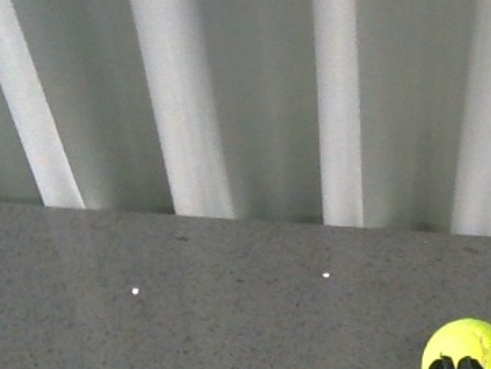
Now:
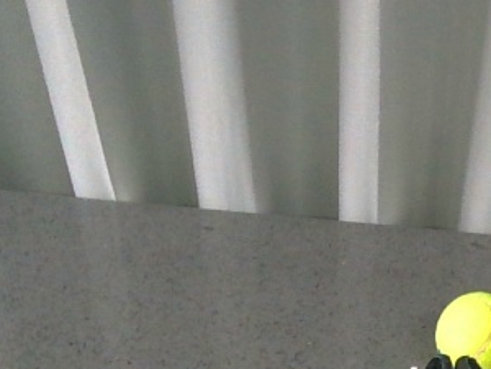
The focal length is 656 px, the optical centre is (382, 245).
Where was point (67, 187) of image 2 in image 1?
[35, 195]
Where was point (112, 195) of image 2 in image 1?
[81, 204]
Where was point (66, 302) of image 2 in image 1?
[29, 332]
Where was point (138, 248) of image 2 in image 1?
[107, 264]
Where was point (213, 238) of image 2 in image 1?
[188, 250]
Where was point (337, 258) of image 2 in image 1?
[320, 269]
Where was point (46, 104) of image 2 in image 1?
[4, 108]
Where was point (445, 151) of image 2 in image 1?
[434, 150]
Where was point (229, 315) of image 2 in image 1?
[203, 342]
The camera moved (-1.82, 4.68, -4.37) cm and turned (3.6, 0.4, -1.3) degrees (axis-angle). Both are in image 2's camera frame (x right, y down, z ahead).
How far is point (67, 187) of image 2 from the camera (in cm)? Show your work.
In image 1: (35, 195)
Lens distortion: small
Corrected for the turn = (35, 195) rotated by (-3.6, -0.4, 1.3) degrees = (31, 228)
Shift in y = 228 - 187 = 41 px
Pixels from centre = 228 - 245 = -17 px
Depth = (focal length * move down - pixels from centre * move ahead) / shift = (656 * 4.68 - (-17) * (-4.37)) / 41 = (3070.08 - 74.29) / 41 = 2995.79 / 41 = 73.1 cm
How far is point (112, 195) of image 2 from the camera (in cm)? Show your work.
In image 1: (81, 204)
Lens distortion: small
Corrected for the turn = (81, 204) rotated by (-3.6, -0.4, 1.3) degrees = (77, 238)
Shift in y = 238 - 195 = 43 px
Pixels from centre = 238 - 245 = -7 px
Depth = (focal length * move down - pixels from centre * move ahead) / shift = (656 * 4.68 - (-7) * (-4.37)) / 43 = (3070.08 - 30.59) / 43 = 3039.49 / 43 = 70.7 cm
